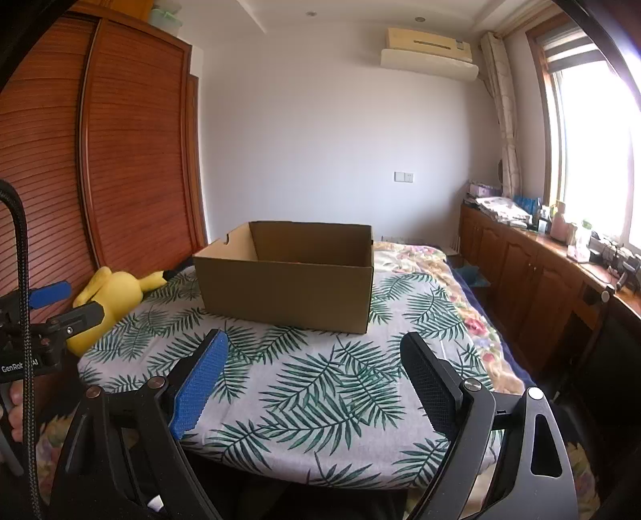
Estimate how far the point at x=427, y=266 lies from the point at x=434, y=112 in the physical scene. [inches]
~59 inches
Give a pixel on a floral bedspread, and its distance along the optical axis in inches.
x=424, y=256, 52 inches
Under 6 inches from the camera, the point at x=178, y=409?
yes
